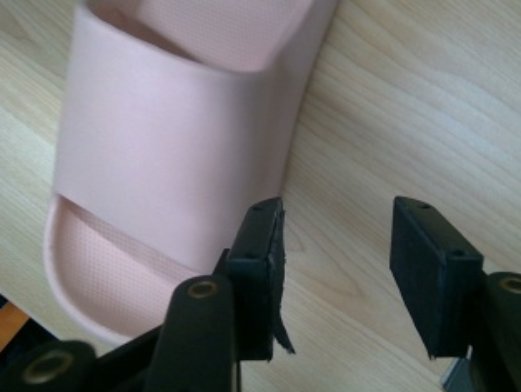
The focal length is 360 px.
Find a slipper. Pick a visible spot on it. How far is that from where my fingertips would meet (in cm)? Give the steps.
Where the fingertips would meet: at (337, 221), depth ≈ 11.2 cm
Slipper: at (188, 74), depth ≈ 11.6 cm
Ahead = object depth − fingertip depth = 11.6 − 11.2 = 0.4 cm
Right of the fingertips ≈ -4.8 cm
Down from the fingertips ≈ -4.7 cm
Total distance = √(ahead² + right² + down²) = √(0.4² + (-4.8)² + (-4.7)²) = 6.7 cm
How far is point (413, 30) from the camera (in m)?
0.198
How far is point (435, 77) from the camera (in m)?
0.196
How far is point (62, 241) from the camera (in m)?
0.164
